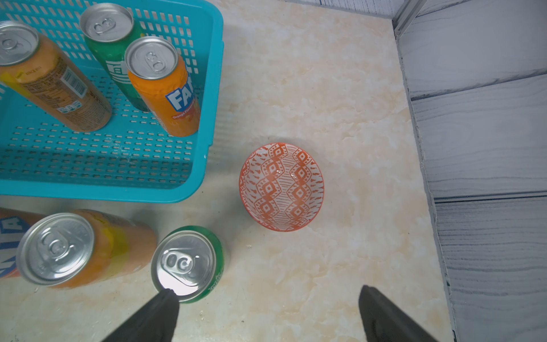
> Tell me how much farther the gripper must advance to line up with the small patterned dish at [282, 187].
around 20.2 centimeters
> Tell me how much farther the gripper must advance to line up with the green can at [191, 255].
around 6.1 centimeters
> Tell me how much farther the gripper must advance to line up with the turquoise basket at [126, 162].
around 20.6 centimeters
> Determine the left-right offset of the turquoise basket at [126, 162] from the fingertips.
21.9 centimeters left
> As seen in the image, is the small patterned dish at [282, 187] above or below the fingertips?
above
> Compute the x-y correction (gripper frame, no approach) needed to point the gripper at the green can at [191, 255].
7.1 centimeters left, 4.2 centimeters down
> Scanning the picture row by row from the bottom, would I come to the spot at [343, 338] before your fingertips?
yes
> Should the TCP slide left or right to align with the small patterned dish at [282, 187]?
right
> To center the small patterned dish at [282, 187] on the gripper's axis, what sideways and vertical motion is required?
1.7 centimeters right, 5.3 centimeters down
